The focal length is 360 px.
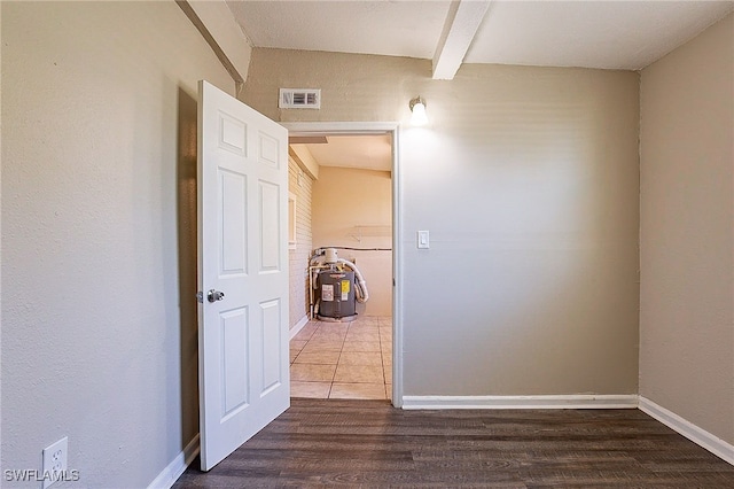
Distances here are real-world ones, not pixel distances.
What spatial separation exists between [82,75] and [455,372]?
8.09 ft

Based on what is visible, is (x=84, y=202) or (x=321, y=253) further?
(x=321, y=253)

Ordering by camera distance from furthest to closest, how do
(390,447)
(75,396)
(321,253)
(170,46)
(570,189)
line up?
(321,253), (570,189), (390,447), (170,46), (75,396)

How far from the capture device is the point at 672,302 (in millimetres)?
2195

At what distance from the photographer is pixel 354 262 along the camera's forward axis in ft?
19.4

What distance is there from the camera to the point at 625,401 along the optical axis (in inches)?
96.5

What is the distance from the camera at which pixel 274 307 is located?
7.51 ft

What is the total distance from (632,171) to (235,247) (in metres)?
2.63

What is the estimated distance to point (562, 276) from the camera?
2.44m

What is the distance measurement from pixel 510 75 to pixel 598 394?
2259 mm

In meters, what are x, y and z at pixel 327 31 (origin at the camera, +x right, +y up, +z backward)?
(-0.24, 1.30, -2.20)

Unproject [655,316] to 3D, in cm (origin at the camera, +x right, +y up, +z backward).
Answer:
(187, -47, -233)

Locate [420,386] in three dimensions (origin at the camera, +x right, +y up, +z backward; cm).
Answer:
(37, -97, -245)

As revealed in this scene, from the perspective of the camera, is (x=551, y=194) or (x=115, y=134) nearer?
(x=115, y=134)

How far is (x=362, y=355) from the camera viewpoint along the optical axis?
366 cm

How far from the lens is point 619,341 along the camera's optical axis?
8.06 ft

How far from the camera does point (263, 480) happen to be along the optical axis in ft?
5.59

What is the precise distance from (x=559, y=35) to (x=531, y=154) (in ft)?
2.30

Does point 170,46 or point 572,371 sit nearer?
point 170,46

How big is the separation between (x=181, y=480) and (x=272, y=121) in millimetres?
2021

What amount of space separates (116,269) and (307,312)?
13.8 ft

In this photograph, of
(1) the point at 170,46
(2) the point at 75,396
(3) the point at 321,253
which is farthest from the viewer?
(3) the point at 321,253

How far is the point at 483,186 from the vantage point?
2436 mm
